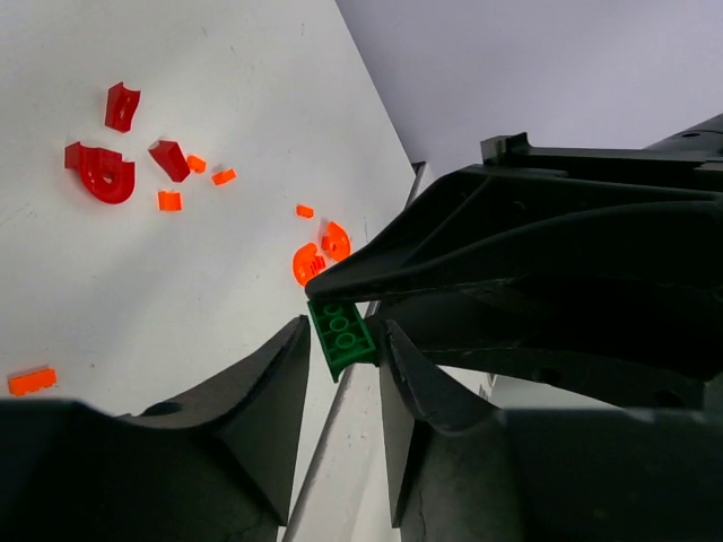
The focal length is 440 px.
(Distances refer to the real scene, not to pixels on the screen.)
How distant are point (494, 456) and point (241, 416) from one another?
4.9 cm

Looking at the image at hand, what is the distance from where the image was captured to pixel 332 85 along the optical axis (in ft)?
2.066

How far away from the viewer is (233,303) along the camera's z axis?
0.438m

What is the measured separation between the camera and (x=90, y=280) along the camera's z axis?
1.059 feet

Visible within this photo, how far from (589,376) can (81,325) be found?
32.5 cm

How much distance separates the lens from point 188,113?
16.14 inches

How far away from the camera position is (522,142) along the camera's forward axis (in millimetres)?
170

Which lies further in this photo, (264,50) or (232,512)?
(264,50)

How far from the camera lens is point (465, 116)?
2.570 ft

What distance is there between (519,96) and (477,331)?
693 mm

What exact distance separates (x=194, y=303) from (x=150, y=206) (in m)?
0.092

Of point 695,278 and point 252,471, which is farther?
point 695,278

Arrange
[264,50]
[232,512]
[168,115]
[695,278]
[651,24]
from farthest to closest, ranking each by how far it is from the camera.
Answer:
[651,24]
[264,50]
[168,115]
[695,278]
[232,512]

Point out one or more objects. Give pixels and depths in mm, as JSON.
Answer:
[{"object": "green brick", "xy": [341, 339], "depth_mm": 145}]

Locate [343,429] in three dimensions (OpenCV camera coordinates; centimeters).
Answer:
(-2.1, 20.1, 56.9)

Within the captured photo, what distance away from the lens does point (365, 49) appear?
737 millimetres

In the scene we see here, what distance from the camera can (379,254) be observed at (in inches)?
6.42

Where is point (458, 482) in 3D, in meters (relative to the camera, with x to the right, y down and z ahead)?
(0.009, 0.019, 0.040)
